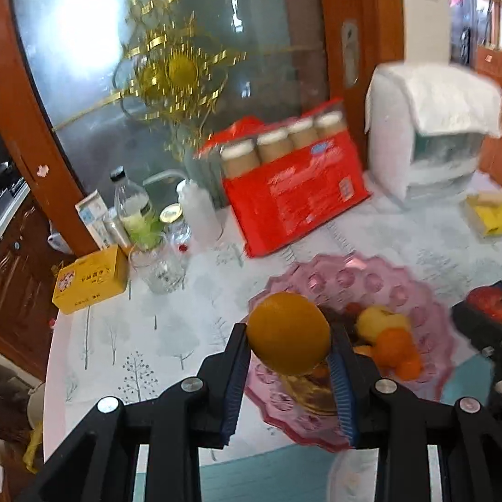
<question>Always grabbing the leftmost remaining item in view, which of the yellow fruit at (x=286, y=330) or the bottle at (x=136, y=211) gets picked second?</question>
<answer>the yellow fruit</answer>
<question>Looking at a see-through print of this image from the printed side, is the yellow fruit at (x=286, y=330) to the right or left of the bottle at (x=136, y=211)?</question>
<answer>right</answer>
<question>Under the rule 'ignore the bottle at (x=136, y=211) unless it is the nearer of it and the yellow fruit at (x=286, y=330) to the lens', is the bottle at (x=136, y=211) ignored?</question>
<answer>yes</answer>
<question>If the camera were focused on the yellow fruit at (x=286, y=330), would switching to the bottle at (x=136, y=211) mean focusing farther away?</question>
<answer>yes</answer>
